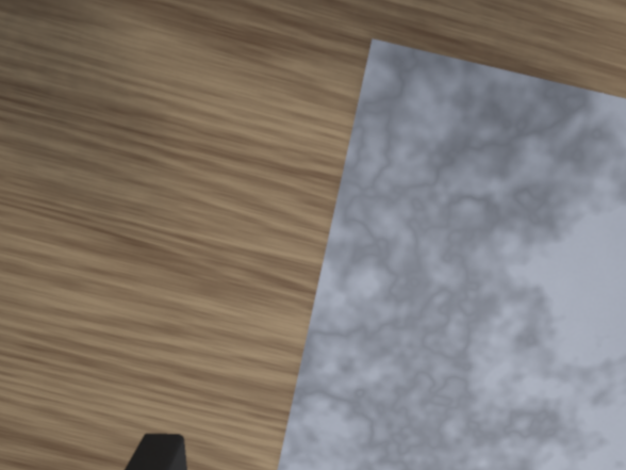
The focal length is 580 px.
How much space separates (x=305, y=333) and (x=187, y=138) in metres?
0.06

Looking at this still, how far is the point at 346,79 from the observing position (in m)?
0.13

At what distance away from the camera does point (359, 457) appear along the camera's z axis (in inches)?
6.47

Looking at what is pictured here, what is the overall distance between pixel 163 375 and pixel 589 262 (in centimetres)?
11.6

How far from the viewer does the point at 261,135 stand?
0.14 m

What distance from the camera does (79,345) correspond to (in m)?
0.16

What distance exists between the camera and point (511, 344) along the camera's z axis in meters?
0.15

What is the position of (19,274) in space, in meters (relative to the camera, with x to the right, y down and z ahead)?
(-0.075, 0.010, 0.156)

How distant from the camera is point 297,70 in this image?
13.4 cm

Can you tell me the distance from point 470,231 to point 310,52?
5.8 centimetres

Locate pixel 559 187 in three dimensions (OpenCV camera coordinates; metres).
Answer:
(0.060, -0.012, 0.136)

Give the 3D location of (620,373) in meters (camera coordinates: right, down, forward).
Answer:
(0.082, 0.037, 0.150)

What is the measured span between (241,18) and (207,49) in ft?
0.04

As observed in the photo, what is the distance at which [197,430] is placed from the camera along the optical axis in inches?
6.55

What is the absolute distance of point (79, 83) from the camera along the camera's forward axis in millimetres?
140

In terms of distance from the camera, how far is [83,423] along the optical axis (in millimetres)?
169
